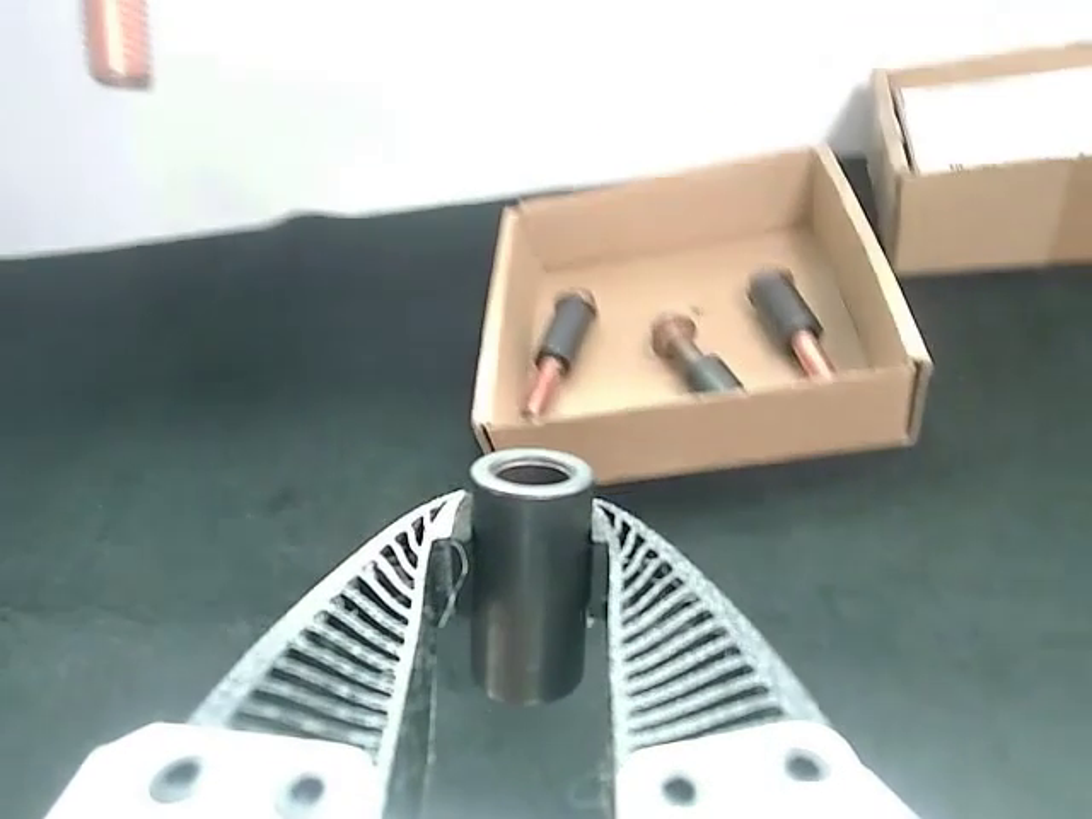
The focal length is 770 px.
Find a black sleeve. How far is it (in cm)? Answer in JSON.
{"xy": [531, 589], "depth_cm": 12.1}
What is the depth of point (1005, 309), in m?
0.32
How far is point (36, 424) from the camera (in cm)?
42.3
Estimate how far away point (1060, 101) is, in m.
0.35
